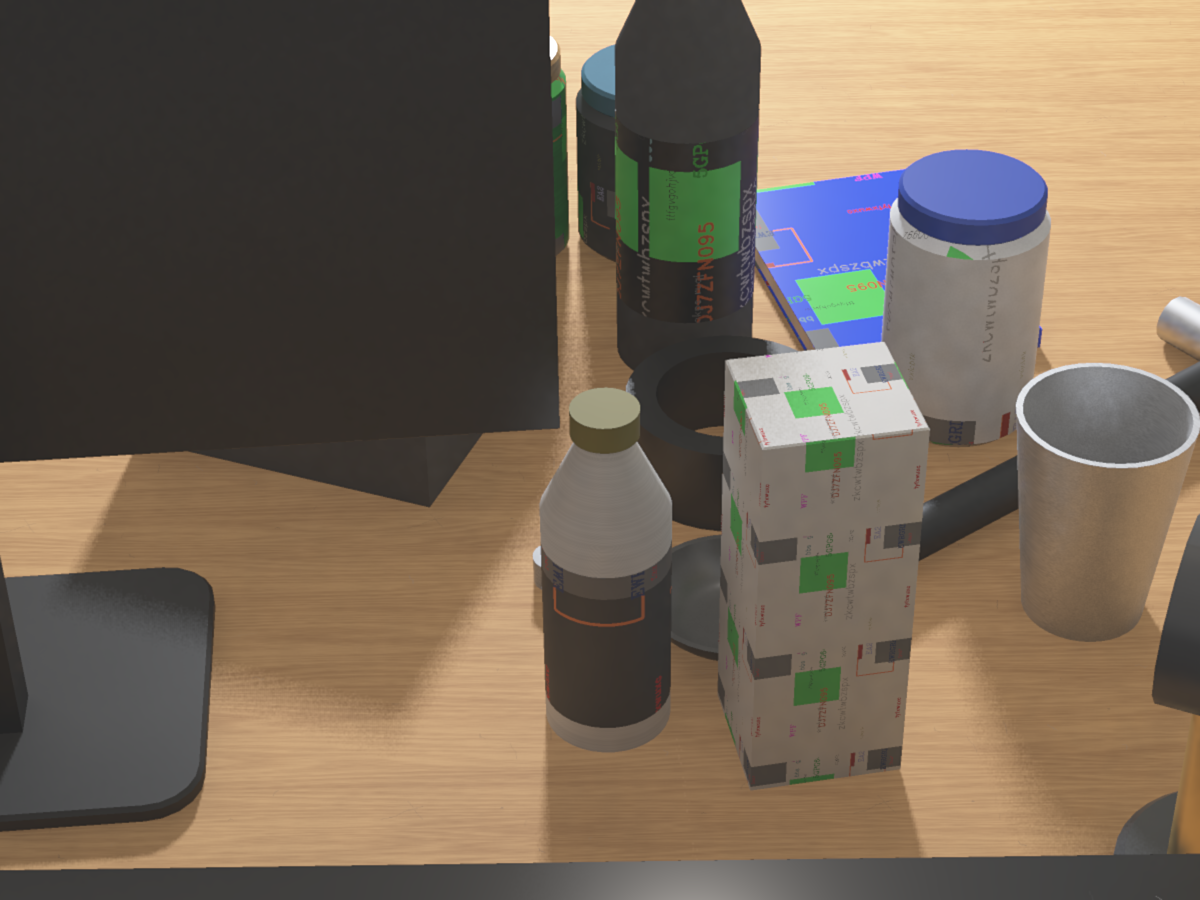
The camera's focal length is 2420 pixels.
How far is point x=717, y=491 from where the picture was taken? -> Point x=717, y=491 sits about 121.2 centimetres away.
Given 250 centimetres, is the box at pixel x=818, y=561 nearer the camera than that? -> Yes.
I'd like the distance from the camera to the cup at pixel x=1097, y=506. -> Close to 109.5 centimetres.
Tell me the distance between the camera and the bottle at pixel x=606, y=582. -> Approximately 103.8 centimetres.
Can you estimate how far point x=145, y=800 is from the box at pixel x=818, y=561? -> My estimate is 31.4 centimetres.
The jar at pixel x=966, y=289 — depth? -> It's about 121.8 centimetres away.
